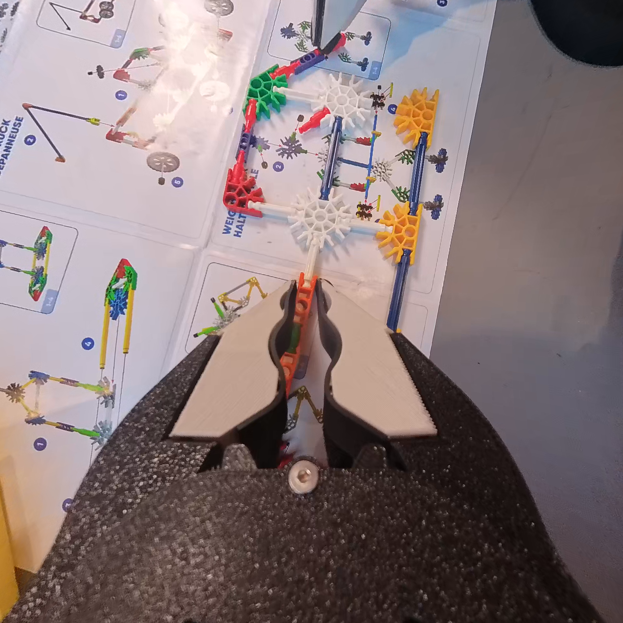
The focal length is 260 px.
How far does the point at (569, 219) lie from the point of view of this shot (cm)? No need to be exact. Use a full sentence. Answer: The distance from the camera to the point at (569, 219) is 16 cm.
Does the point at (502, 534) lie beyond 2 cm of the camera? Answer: yes
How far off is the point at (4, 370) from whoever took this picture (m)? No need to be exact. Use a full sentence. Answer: From the viewpoint of this photo, the point at (4, 370) is 0.14 m away.
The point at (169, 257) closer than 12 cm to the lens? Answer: no
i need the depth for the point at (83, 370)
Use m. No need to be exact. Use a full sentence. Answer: The point at (83, 370) lies at roughly 0.15 m from the camera.
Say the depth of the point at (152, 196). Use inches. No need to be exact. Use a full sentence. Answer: Seen from the camera, the point at (152, 196) lies at a depth of 6 in.
